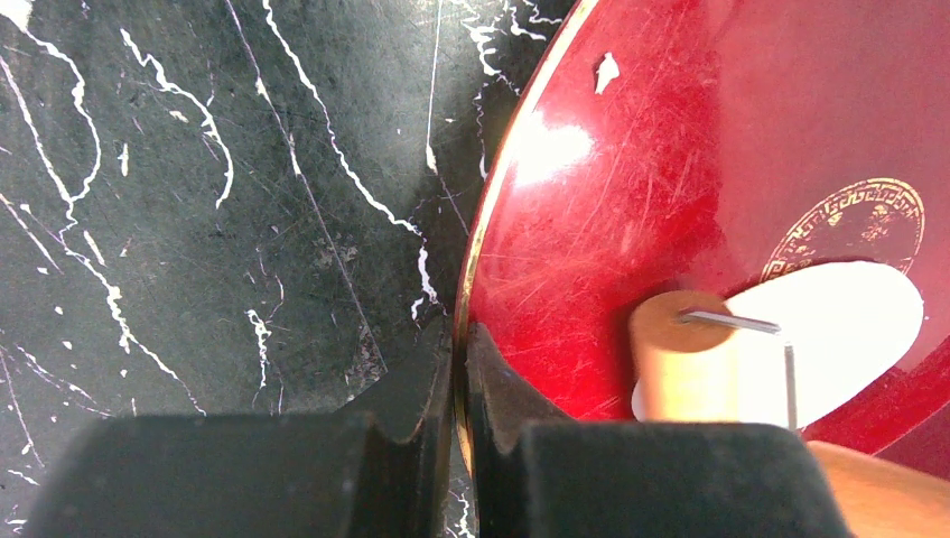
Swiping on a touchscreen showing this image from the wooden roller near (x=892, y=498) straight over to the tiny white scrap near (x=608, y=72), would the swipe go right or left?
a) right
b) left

b

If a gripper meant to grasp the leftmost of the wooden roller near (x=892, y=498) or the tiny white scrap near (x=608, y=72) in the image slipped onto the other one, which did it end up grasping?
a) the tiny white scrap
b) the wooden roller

b

